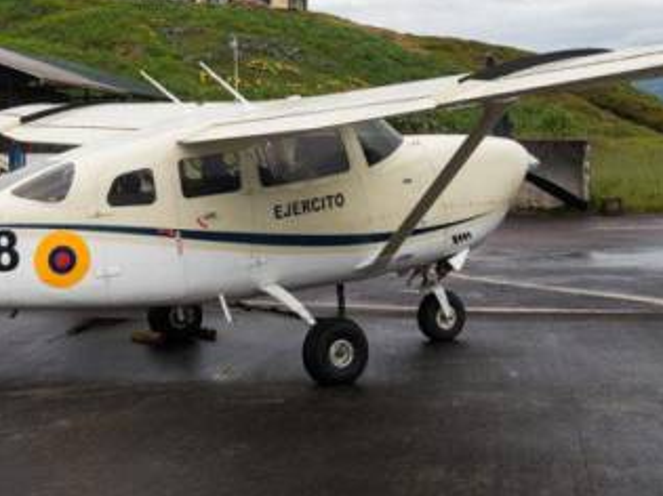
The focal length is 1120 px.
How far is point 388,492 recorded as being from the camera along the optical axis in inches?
264

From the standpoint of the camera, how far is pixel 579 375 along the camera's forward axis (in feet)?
32.3

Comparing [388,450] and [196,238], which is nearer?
[388,450]

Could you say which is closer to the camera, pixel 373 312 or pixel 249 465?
pixel 249 465

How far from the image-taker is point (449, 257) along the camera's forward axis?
35.3 feet

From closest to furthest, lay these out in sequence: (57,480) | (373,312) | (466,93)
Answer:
(57,480)
(466,93)
(373,312)

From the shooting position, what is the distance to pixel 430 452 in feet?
24.8

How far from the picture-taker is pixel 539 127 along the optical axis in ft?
203

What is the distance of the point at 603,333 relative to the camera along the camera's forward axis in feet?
38.5

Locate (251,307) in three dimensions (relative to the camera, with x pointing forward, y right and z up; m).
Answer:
(11.02, -0.79, -0.59)

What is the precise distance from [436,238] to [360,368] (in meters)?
1.63

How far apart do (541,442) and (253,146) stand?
3.45 meters

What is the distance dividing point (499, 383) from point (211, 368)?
249 cm

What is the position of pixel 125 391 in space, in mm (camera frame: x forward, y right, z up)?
(9191, -1705, -1197)

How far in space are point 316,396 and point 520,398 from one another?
1566 mm

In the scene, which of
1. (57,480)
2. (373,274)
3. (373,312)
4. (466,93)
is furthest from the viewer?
(373,312)

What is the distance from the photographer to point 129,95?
39.0m

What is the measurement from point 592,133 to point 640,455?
65071 mm

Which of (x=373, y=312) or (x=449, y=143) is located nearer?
(x=449, y=143)

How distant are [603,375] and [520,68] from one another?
2.80 metres

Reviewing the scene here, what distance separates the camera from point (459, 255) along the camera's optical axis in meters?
10.8

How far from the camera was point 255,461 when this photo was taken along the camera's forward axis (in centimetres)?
730

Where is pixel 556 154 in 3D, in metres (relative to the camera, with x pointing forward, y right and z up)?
(25.62, 4.91, 2.10)
